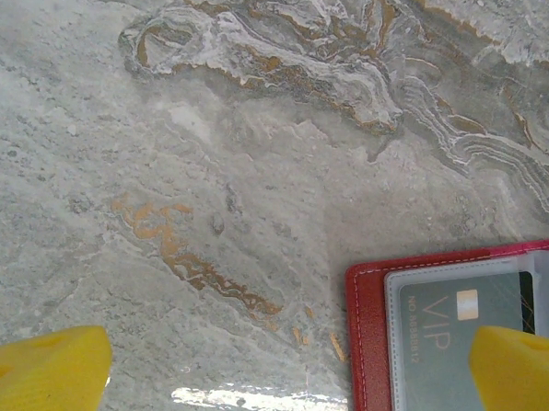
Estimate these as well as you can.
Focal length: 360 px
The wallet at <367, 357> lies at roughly 0.134 m from the camera.
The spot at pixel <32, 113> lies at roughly 0.125 m from the camera.
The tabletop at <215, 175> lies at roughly 0.132 m from the camera.
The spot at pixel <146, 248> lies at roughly 0.129 m from the camera.
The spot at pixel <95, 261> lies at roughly 0.127 m from the camera.
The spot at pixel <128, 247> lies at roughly 0.129 m from the camera.
